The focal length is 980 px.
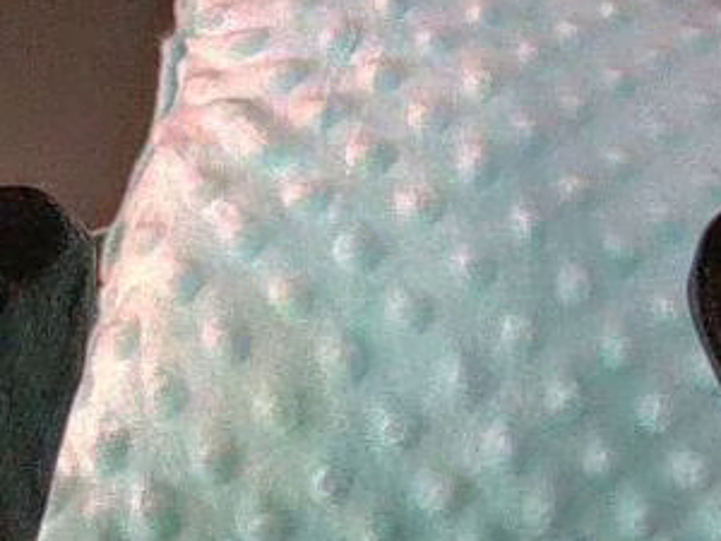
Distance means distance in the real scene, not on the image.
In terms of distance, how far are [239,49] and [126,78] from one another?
0.094 metres

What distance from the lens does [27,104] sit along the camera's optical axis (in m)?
0.336

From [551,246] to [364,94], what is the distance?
0.064m

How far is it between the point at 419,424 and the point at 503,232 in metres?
0.052

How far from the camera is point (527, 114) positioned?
262 millimetres

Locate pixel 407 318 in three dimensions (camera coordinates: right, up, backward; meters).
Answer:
(0.011, -0.011, -0.232)

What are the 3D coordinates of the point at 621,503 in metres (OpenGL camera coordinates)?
(0.063, -0.056, -0.244)

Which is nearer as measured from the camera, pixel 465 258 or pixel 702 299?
pixel 702 299

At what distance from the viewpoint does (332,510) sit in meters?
0.230

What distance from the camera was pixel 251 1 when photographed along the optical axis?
0.287 meters

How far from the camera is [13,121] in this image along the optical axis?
33.1cm

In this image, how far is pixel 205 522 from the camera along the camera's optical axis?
228 millimetres

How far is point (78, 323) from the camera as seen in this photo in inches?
3.86

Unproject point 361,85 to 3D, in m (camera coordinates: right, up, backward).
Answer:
(0.000, 0.051, -0.262)

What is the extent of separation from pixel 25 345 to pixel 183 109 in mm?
202

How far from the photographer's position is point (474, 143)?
0.833ft

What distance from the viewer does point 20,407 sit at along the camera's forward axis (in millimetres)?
80

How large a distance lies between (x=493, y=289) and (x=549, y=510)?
0.054 meters

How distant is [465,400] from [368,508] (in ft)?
0.110

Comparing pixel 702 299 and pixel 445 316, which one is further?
pixel 445 316
